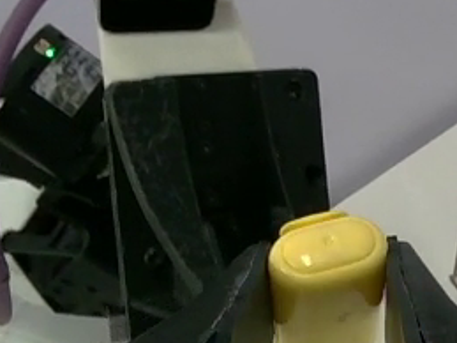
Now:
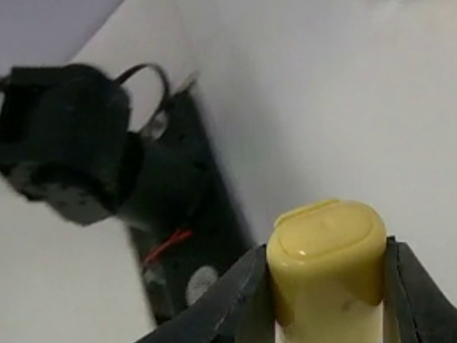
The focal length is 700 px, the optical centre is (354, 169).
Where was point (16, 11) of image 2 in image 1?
hidden
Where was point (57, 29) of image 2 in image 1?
hidden
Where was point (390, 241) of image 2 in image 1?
on the gripper
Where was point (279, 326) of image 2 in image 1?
on the gripper
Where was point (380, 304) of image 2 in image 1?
on the gripper
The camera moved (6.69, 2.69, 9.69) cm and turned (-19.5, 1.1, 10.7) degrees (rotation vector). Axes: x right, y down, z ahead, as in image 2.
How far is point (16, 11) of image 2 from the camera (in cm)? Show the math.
Same point in image 1: hidden, so can't triangulate
Estimated depth ≈ 67.6 cm
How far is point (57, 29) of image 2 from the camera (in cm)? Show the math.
Same point in image 1: hidden, so can't triangulate
Estimated depth ≈ 70.6 cm
